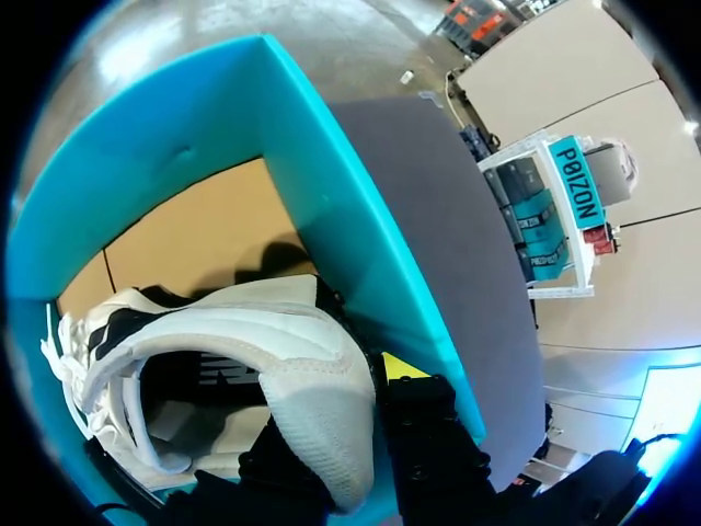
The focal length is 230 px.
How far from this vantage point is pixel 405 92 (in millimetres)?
1350

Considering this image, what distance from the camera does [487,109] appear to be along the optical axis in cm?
141.4

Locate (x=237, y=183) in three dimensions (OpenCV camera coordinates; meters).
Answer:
(-0.125, -0.083, 0.187)

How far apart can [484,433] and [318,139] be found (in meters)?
0.194

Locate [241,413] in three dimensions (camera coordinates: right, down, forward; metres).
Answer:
(-0.076, 0.089, 0.106)

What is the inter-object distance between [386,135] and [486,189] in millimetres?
196

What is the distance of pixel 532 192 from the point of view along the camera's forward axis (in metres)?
0.930

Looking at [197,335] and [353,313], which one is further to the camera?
[353,313]

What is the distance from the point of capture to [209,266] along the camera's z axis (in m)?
0.173

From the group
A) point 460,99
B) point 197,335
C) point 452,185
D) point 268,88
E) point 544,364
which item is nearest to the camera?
point 197,335

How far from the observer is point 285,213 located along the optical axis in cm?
20.6

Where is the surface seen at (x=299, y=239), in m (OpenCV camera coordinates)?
(-0.062, -0.028, 0.209)

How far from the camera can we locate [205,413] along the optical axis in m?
0.101

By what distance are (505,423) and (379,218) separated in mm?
482

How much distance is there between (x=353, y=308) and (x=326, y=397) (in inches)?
4.46

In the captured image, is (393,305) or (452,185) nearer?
(393,305)

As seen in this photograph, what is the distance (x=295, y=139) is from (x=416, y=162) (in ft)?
0.687

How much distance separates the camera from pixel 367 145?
0.254 m

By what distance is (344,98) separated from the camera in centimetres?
113.6

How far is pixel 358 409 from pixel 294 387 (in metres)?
0.024

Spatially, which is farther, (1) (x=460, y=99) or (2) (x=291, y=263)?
(1) (x=460, y=99)

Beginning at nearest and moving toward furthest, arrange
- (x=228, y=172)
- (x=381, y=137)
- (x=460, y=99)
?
(x=228, y=172) → (x=381, y=137) → (x=460, y=99)

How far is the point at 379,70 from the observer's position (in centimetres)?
128.2
